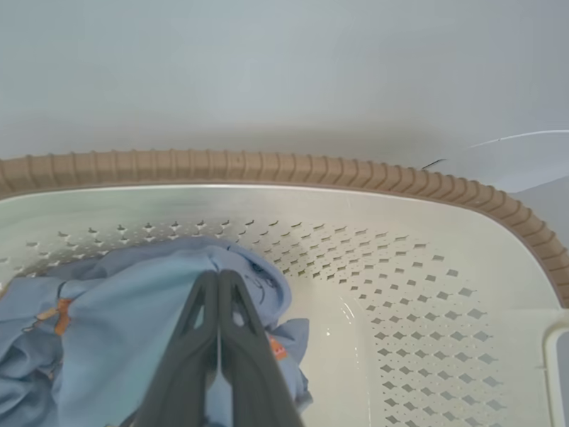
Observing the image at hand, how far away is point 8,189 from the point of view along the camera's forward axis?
0.310ft

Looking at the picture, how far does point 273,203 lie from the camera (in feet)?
0.467

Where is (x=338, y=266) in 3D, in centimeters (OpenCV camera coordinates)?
(3.3, 3.4, 23.0)

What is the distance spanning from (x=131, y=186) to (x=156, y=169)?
0.034 feet

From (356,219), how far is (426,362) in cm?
11.3

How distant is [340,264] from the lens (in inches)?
8.97

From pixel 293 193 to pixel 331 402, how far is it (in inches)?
6.82

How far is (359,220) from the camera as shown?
0.171 meters

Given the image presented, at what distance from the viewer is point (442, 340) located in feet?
0.689

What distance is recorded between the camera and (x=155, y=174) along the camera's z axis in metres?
0.113

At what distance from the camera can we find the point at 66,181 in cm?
10.1

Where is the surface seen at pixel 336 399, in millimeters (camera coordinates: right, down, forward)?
(35, 127, 241)

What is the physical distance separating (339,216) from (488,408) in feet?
0.421

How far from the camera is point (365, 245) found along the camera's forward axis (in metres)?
0.200

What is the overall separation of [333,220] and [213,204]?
0.204ft

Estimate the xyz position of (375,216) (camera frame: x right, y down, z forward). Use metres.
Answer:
(0.041, 0.001, 0.166)

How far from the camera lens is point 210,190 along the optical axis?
12.2 cm
